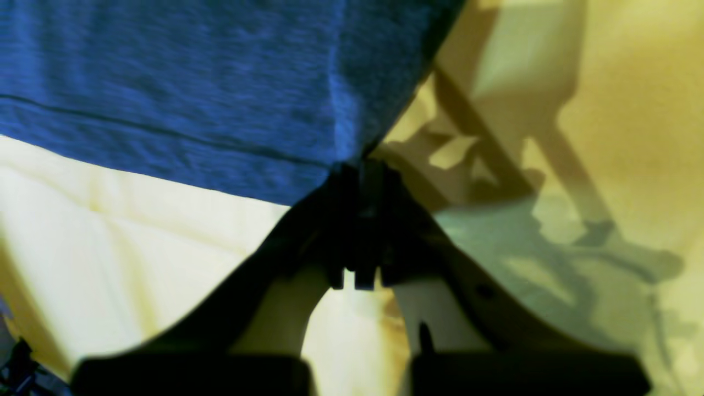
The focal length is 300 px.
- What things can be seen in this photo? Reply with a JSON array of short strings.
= ["fabric", "gripper", "pale surface", "shadows"]
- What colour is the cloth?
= The cloth is blue.
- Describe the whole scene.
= A black gripper reaches in from the bottom of the view and its tips meet at the edge of a piece of blue cloth. The cloth has a line of stitching along its border and lies over a pale, yellowish surface. Dark shadows fall across the surface on the right, and a small dark, multicoloured patch shows in the bottom left corner.
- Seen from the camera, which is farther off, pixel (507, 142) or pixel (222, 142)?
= pixel (222, 142)
